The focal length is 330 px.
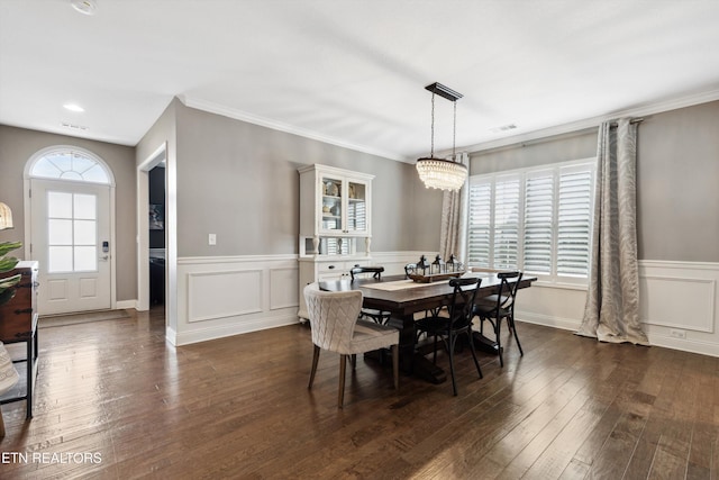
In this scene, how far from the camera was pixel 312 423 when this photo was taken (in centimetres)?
213

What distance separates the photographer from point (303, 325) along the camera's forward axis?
4527 millimetres

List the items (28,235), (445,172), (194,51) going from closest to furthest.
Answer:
(194,51) → (445,172) → (28,235)

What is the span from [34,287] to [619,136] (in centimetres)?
584

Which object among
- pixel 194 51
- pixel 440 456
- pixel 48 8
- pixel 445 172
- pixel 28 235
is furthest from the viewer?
pixel 28 235

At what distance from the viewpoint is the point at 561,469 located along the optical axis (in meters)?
1.72

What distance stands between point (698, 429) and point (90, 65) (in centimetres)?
536

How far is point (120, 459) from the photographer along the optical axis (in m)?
1.78

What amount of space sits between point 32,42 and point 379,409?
3.84 metres

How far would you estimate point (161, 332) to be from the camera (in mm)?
4141

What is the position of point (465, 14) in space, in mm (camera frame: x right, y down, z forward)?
(723, -1538, 2266)

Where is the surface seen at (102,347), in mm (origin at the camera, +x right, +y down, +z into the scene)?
(-2723, 1144, 3527)

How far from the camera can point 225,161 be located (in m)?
3.98

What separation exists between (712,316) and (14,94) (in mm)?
7710

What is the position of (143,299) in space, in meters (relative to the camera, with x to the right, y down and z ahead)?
(-3.45, 0.95, 5.30)

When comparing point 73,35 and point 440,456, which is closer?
point 440,456

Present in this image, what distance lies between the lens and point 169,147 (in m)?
3.82

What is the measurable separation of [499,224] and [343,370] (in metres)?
3.77

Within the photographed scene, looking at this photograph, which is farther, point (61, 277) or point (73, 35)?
point (61, 277)

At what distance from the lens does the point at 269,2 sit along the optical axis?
7.13 ft

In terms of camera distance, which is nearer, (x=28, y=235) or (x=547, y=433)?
(x=547, y=433)

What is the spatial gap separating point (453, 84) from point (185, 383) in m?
3.64

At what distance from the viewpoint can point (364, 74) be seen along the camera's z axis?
3.12 meters
